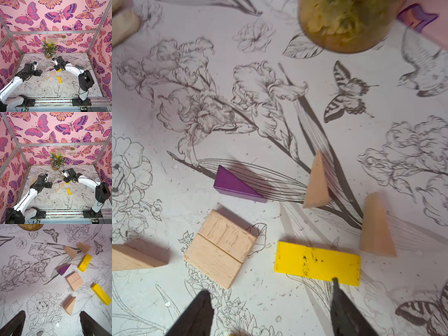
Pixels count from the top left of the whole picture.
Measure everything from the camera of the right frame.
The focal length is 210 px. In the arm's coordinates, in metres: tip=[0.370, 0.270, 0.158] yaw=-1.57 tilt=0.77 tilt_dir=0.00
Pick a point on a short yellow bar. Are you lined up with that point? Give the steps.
Short yellow bar: pixel (317, 263)
Where the gripper would land if lowered vertically: (271, 274)
Offset right in the image ~ 0.049 m
Offset up in the image ~ 0.011 m
Image right, in the arm's axes = (cos(yaw), sin(yaw)) = (cos(-1.57), sin(-1.57)) = (0.001, -1.000)
Image up, in the arm's axes = (-sin(yaw), cos(yaw)) = (1.000, 0.001)
Move = offset right * image right + offset up * image up = 0.049 * (0.001, -1.000) + 0.011 * (1.000, 0.001) = (0.011, -0.049) m
New position = tip + move = (0.370, 0.270) + (0.011, -0.049) = (0.381, 0.221) m
Length of the move = sqrt(0.011**2 + (-0.049)**2) = 0.050 m
Lined up (within 0.02 m)? 0.050 >= 0.02, so no
